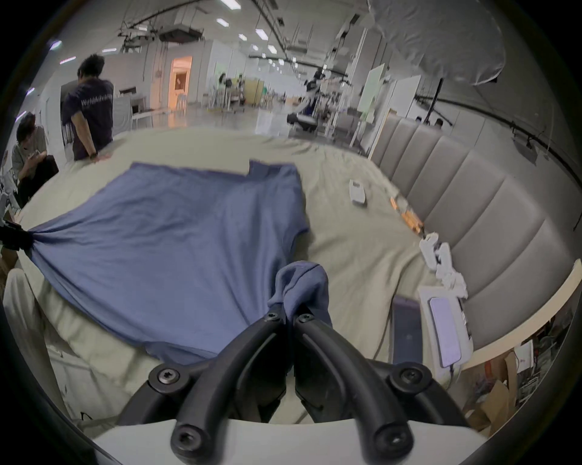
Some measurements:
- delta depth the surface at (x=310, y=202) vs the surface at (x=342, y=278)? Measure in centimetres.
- approximately 15.5 cm
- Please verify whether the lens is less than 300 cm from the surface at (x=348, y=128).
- no
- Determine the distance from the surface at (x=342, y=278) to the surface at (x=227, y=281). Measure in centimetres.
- approximately 19.7 cm
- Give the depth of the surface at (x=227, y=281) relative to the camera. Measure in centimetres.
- approximately 24.1 cm
